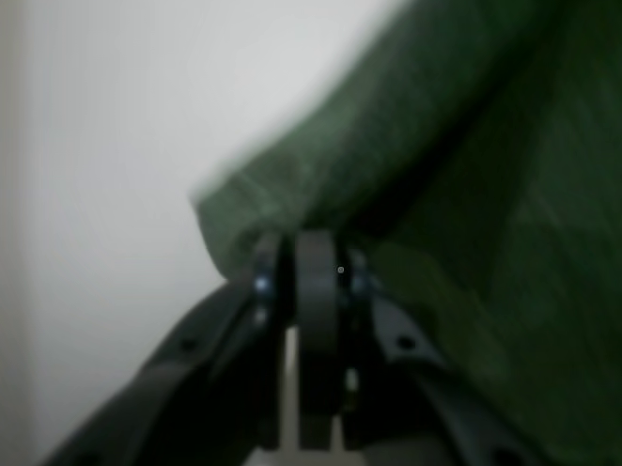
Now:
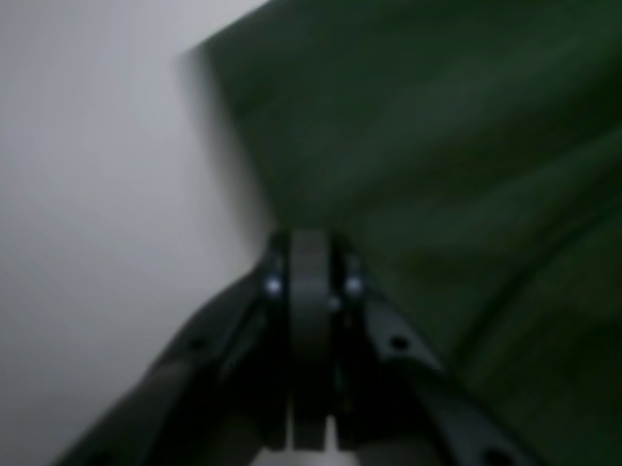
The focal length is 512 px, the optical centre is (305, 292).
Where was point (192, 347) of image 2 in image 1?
on the gripper
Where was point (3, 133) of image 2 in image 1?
[135, 352]
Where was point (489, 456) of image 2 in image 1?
on the gripper
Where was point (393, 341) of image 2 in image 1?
on the gripper
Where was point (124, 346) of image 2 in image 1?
out of view
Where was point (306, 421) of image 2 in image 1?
on the gripper
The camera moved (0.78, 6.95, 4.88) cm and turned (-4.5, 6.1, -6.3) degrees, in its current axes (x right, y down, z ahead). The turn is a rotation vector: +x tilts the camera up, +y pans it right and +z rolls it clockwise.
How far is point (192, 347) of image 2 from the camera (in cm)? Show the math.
In image 1: it moves with the camera, so can't triangulate
Depth ≈ 8.6 cm
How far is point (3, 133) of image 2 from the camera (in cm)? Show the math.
In image 1: (135, 352)
Lens distortion: small
Without the rotation = (135, 352) rotated by (4.5, -6.1, 6.3) degrees = (69, 291)
Disparity in y = 291 - 133 = 158 px
Pixels from centre = 291 - 292 = -1 px
Depth = (focal length · move down - pixels from centre · move ahead) / disparity = (512 · 6.95 - (-1) · 4.88) / 158 = (3558.4 - (-4.88)) / 158 = 3563.28 / 158 = 22.6 cm
